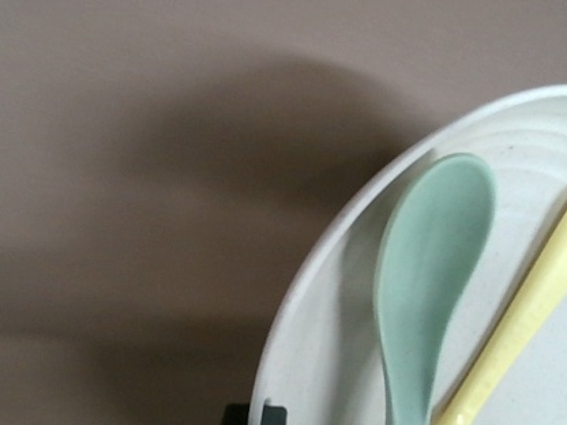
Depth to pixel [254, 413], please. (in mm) 142 mm.
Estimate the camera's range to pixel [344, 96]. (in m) 0.234 m.
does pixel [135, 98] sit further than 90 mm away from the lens Yes.
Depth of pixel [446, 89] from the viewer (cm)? 24.9 cm.
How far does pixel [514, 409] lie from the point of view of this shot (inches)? 8.3 in.
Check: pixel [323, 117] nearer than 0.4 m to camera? Yes.
